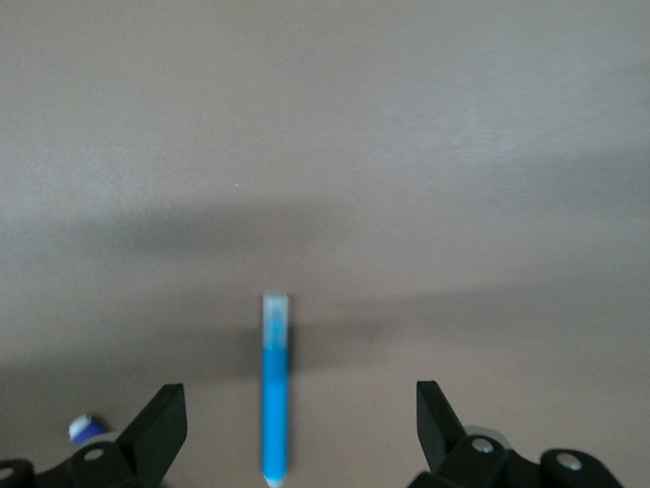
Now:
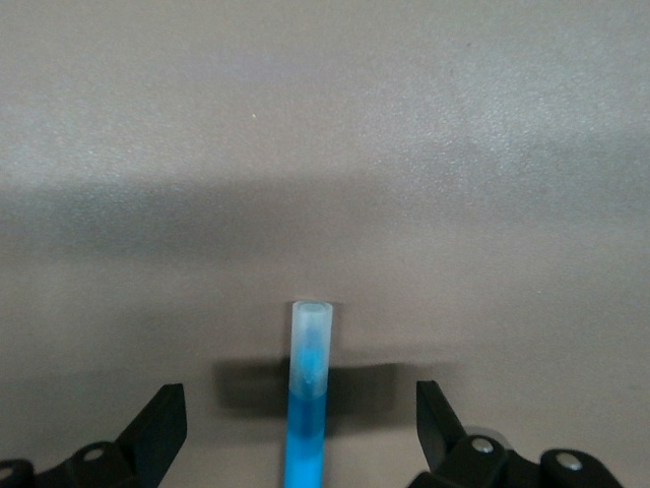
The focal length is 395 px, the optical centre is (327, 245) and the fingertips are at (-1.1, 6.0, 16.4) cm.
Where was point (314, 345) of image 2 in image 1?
[277, 320]
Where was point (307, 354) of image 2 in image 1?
[273, 325]
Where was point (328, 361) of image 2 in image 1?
[286, 329]
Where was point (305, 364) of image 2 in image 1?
[272, 332]
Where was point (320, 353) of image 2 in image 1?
[281, 326]
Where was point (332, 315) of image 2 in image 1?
[288, 303]
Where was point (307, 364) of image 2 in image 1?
[273, 330]
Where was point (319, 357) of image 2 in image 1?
[280, 326]
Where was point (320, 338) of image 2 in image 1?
[281, 316]
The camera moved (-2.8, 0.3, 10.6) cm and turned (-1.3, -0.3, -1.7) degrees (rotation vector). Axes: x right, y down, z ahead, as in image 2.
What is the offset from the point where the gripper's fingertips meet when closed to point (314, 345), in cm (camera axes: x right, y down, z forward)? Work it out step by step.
In image 1: (277, 320)
Lens distortion: small
Without the rotation = (277, 320) rotated by (1.3, 0.3, 1.7) degrees = (277, 309)
Parallax in x = 277 - 314 = -37 px
Pixels from centre = 277 - 327 = -50 px
Depth = (focal length * move right - pixels from centre * move ahead) / parallax = (395 * (-2.8) - (-50) * 10.6) / (-37) = (-1106 - (-530)) / (-37) = -576 / (-37) = 15.6 cm
Right of the camera = (x - centre x) * depth / focal length = (314 - 327) * 15.6 / 395 = -0.5 cm
Down from the camera = (y - centre y) * depth / focal length = (345 - 245) * 15.6 / 395 = 3.9 cm
Offset = (right, down, depth) - fingertips = (-0.5, 3.9, 15.6) - (-1.1, 6.0, 16.4) = (0.6, -2.1, -0.8) cm
If I closed now, would that point be between the fingertips? no
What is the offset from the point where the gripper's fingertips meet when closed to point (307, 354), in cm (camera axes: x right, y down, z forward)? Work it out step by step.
In image 1: (273, 325)
Lens distortion: small
Without the rotation = (273, 325) rotated by (1.3, 0.3, 1.7) degrees = (273, 314)
Parallax in y = 314 - 354 = -40 px
Pixels from centre = 314 - 245 = 69 px
Depth = (focal length * move down - pixels from centre * move ahead) / parallax = (395 * 0.3 - 69 * 10.6) / (-40) = (118.5 - 731.4) / (-40) = -612.9 / (-40) = 15.3 cm
Right of the camera = (x - centre x) * depth / focal length = (307 - 327) * 15.3 / 395 = -0.8 cm
Down from the camera = (y - centre y) * depth / focal length = (354 - 245) * 15.3 / 395 = 4.2 cm
Offset = (right, down, depth) - fingertips = (-0.8, 4.2, 15.3) - (-1.1, 6.0, 16.4) = (0.3, -1.8, -1.1) cm
If I closed now, would that point be between the fingertips? no
